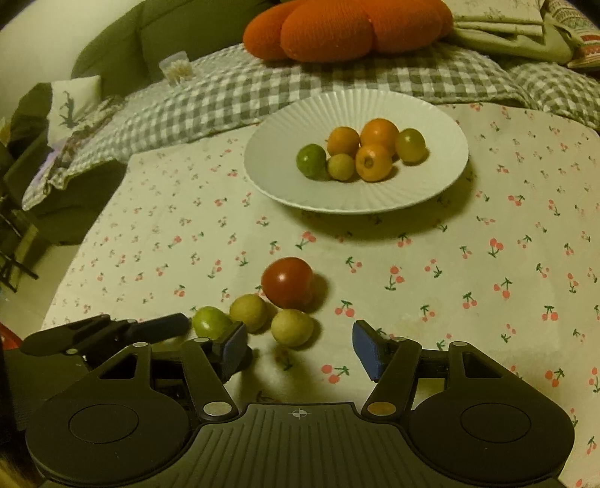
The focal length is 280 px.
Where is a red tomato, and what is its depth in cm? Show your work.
Position in the image: (286, 282)
Endpoints: (261, 282), (312, 283)
Apparent size = √((312 - 261)² + (283 - 282)²) = 51 px
Actual size ≈ 3.6 cm
Distance = focal length · actual size / apparent size = 280 · 3.6 / 51 = 19.8 cm
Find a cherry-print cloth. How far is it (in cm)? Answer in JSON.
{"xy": [494, 265], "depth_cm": 17.3}
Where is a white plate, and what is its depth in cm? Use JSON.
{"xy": [307, 121], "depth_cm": 29.6}
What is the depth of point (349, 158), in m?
0.244
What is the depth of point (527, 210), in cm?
18.9
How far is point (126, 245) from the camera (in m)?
0.313
